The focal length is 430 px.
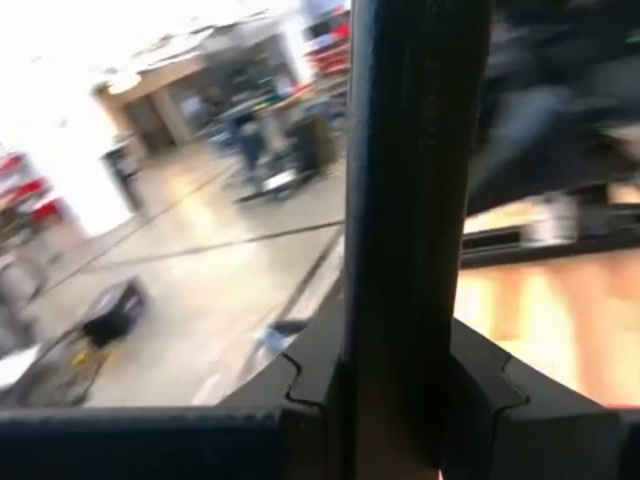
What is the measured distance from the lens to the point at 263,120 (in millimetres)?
4200

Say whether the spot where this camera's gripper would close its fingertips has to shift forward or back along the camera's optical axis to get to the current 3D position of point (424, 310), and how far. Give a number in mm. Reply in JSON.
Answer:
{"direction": "back", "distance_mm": 40}

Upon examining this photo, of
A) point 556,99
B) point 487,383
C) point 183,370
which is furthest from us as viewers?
point 183,370

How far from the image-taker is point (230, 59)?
4.52 m

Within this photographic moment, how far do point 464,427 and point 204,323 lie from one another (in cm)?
283.5

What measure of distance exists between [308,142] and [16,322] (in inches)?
110.12

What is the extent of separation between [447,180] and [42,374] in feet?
11.88

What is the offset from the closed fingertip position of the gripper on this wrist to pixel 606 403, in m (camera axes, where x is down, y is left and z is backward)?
(0.119, -0.227, -0.241)

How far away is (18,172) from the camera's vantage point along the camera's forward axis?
16.026ft

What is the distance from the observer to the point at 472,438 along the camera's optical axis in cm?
6.5

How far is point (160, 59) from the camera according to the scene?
15.879ft

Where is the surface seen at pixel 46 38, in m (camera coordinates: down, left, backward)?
(-2.063, 2.792, -4.548)

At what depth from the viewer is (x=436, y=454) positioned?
0.08 metres

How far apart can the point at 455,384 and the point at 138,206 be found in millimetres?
6032

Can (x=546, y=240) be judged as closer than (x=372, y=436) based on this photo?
No

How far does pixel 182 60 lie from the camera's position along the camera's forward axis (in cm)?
488.8

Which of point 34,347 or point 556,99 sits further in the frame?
point 34,347

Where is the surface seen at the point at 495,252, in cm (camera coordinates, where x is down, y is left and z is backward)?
(1.8, -24.5, -58.8)

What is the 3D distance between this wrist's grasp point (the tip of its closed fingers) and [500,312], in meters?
0.44

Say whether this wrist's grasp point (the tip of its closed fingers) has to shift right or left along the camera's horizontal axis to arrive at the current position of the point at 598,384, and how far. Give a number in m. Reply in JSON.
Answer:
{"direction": "right", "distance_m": 0.232}

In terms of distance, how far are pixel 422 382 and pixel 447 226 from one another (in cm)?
2.7

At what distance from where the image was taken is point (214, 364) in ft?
7.57

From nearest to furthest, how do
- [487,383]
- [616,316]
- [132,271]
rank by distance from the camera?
1. [487,383]
2. [616,316]
3. [132,271]

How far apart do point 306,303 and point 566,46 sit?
2.32m

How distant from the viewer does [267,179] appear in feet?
14.43

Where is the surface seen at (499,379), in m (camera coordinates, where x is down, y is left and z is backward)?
(0.021, -0.028, -0.065)

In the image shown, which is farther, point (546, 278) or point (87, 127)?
point (87, 127)
